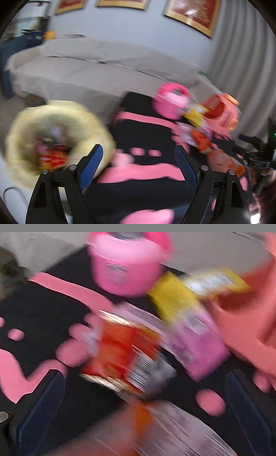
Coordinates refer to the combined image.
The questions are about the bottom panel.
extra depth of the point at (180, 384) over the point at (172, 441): 6.4 cm
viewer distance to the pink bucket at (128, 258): 26.9 cm
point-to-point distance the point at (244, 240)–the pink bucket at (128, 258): 73.5 cm
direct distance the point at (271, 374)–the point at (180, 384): 11.9 cm
